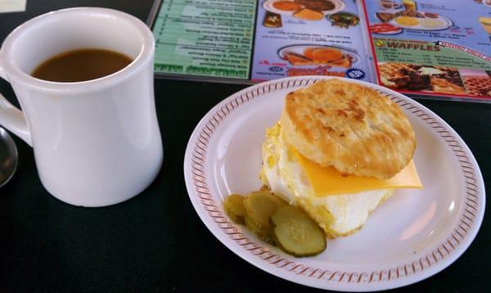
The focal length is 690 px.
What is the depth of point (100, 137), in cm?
40.5
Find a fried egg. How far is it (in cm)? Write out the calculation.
Pixel: (304, 194)
Edges: (263, 155), (363, 223)
Apparent span = √((363 − 263)² + (223 − 155)²) = 121 px
True span ≈ 7.7 cm
Depth = focal length × true span / apparent span = 690 × 7.7 / 121 = 43.9 cm
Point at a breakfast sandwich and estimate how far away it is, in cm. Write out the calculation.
Pixel: (339, 154)
Edges: (260, 173), (414, 134)
Apparent span = √((414 − 260)² + (173 − 134)²) = 159 px
True span ≈ 9.9 cm
Depth = focal length × true span / apparent span = 690 × 9.9 / 159 = 43.0 cm
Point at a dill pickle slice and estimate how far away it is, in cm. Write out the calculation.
Pixel: (297, 232)
Edges: (273, 214), (322, 251)
Apparent span = √((322 − 273)² + (251 − 214)²) = 61 px
True span ≈ 3.6 cm
Depth = focal length × true span / apparent span = 690 × 3.6 / 61 = 40.7 cm
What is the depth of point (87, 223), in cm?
43.9
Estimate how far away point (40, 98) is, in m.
0.384
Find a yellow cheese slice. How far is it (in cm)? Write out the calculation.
Pixel: (353, 182)
Edges: (306, 174), (421, 182)
Apparent span = √((421 − 306)² + (182 − 174)²) = 115 px
True span ≈ 7.1 cm
Depth = focal length × true span / apparent span = 690 × 7.1 / 115 = 42.6 cm
